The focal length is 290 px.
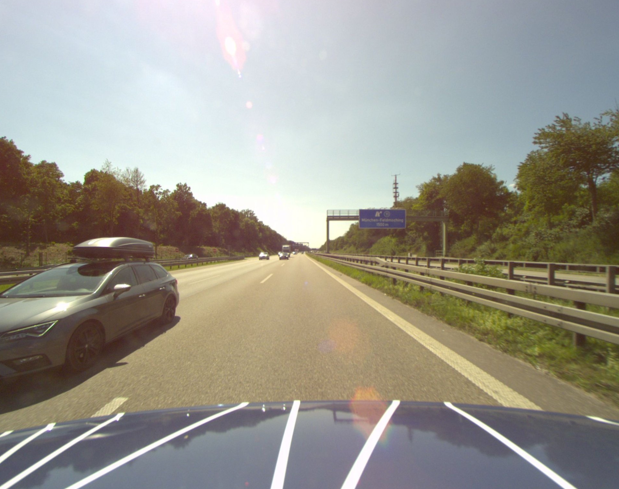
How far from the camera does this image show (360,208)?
52812 millimetres

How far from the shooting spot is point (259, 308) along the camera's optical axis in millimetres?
8614

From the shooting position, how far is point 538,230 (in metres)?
35.4

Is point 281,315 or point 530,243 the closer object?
point 281,315

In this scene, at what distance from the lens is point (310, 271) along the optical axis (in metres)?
23.0

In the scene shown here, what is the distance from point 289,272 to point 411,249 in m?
58.7

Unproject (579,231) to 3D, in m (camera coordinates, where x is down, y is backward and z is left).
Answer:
(-1.28, -32.20, -28.25)

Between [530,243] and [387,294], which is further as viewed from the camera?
[530,243]

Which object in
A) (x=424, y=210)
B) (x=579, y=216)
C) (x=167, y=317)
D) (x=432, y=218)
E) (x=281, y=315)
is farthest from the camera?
(x=424, y=210)

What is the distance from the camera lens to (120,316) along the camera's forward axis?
4.52 m

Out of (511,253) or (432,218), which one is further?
(432,218)

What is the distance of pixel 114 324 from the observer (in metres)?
4.41

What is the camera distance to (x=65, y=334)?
11.7 feet

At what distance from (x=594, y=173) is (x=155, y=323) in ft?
127

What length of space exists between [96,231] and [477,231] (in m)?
77.0

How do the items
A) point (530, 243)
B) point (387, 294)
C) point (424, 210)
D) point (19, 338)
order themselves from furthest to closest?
point (424, 210), point (530, 243), point (387, 294), point (19, 338)

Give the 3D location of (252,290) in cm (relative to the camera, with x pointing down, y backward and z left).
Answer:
(202, -1266, 251)

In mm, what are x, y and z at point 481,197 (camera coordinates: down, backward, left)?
(-7688, -50314, -28413)

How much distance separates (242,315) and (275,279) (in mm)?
9757

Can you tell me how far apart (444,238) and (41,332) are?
55.2 metres

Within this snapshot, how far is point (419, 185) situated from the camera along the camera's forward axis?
73.5 m

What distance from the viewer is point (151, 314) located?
5.56 meters

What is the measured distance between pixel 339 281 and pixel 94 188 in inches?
2410
